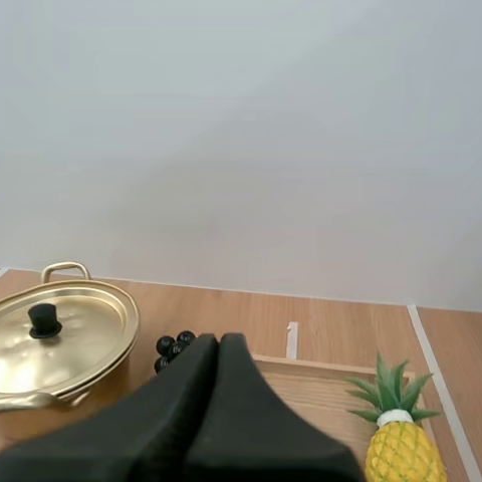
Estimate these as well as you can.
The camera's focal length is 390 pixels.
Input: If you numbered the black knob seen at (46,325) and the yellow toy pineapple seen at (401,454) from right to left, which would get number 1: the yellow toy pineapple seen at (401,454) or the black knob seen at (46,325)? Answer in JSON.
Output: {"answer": "the yellow toy pineapple"}
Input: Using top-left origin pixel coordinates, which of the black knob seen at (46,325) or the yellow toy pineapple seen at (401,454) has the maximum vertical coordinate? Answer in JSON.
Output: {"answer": "the yellow toy pineapple"}
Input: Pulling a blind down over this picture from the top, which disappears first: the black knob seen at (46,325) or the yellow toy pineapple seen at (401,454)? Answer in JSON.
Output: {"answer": "the black knob"}
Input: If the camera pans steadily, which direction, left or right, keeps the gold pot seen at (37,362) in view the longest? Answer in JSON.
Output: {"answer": "left"}
